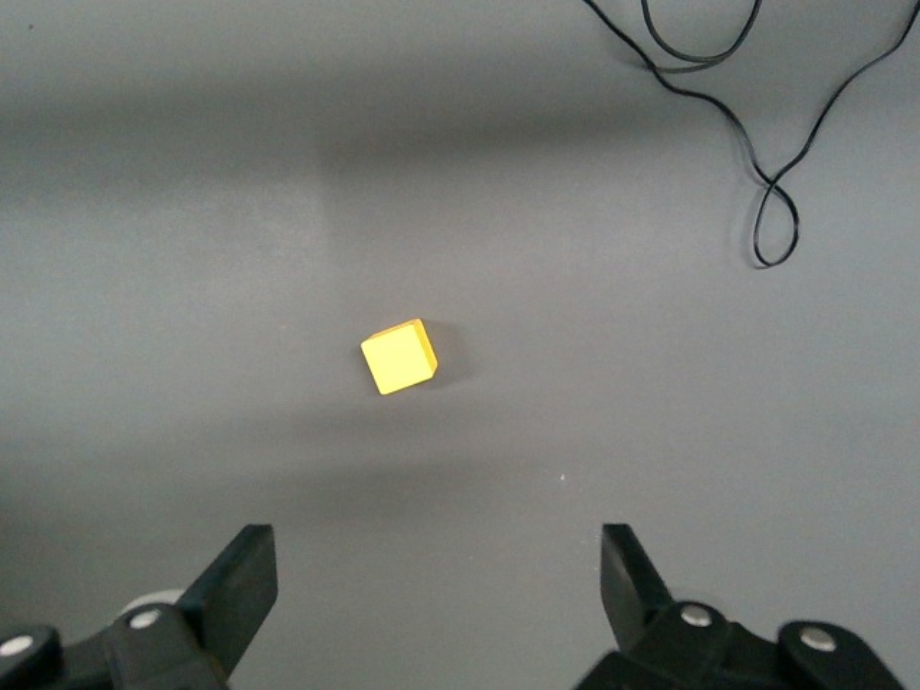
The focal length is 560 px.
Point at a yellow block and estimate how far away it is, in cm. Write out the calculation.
Position in the image: (400, 358)
Opposite edges: (369, 369), (430, 345)
Size in pixels = √((430 - 369)² + (369 - 345)²) = 66 px
Actual size ≈ 5.7 cm
Depth = focal length × actual size / size in pixels = 560 × 5.7 / 66 = 48.4 cm
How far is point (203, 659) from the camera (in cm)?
8.8
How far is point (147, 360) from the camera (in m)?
0.553
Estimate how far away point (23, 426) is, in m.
0.572
